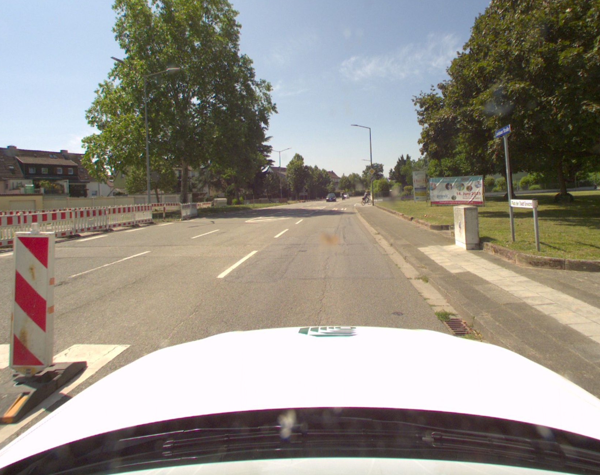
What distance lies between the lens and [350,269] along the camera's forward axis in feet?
23.3

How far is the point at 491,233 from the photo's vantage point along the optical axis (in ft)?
28.7

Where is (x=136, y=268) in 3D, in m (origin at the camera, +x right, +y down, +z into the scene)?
(-3.45, 0.61, 7.89)

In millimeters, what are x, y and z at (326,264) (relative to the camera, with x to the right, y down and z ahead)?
(585, 554, 7634)

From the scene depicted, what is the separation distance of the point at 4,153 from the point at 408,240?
73653 millimetres

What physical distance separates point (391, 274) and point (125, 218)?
15.2 m

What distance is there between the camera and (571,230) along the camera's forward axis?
8257 millimetres

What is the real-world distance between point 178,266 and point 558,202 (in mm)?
22714

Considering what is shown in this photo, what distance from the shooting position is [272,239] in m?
12.0

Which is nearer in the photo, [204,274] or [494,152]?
[204,274]

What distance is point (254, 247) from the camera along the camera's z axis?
10.4 metres

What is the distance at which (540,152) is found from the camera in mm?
12916

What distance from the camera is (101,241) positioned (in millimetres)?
13015

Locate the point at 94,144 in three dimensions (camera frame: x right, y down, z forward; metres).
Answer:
(-15.65, -7.12, 27.38)

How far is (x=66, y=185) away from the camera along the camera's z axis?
201 feet

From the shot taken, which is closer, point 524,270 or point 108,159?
point 524,270

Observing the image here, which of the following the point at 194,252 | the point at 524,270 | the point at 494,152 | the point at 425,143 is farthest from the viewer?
the point at 425,143

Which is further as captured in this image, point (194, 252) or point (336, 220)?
point (336, 220)

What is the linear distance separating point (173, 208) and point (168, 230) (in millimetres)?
26727

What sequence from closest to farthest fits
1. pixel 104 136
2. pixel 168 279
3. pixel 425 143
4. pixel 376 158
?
1. pixel 168 279
2. pixel 425 143
3. pixel 104 136
4. pixel 376 158

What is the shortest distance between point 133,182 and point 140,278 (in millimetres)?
42590

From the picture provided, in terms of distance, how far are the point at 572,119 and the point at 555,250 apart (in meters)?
4.37

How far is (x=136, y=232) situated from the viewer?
51.0 ft
